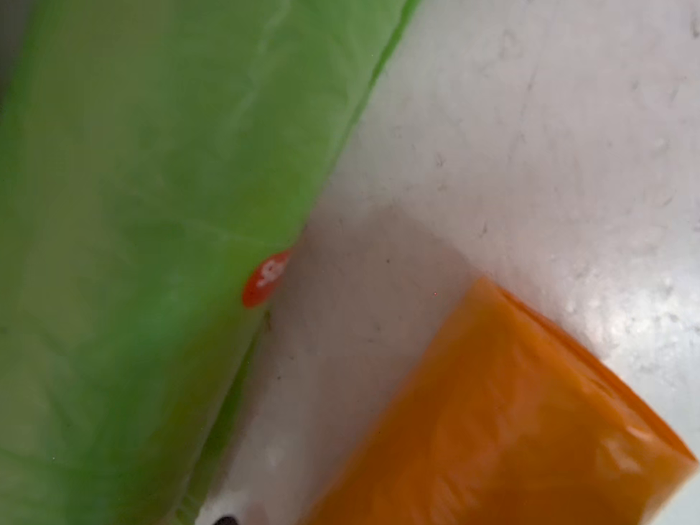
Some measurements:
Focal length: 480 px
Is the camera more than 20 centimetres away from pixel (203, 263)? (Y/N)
N
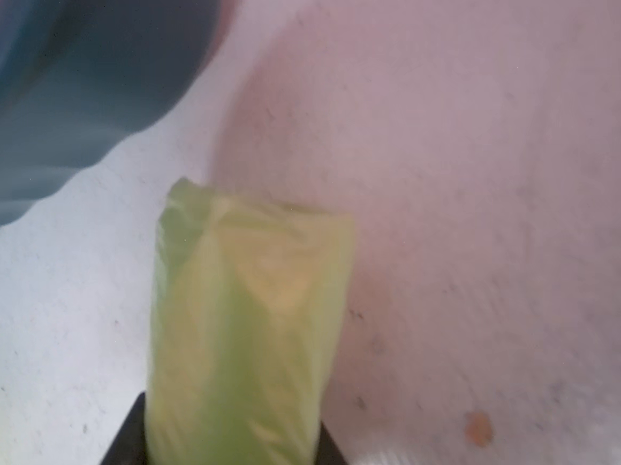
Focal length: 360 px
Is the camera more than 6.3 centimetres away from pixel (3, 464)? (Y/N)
Y
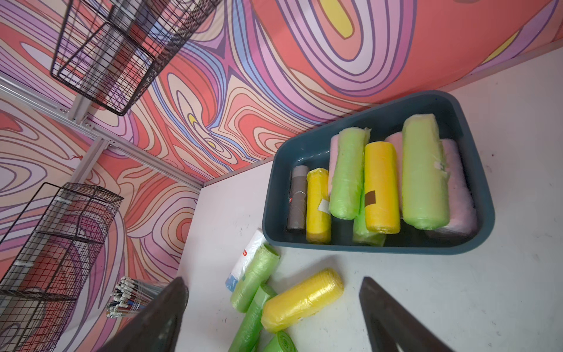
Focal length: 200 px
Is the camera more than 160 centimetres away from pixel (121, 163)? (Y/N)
N
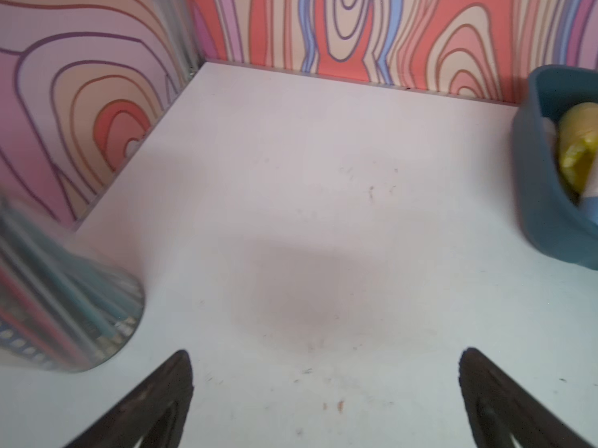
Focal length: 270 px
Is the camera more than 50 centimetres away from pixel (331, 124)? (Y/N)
N
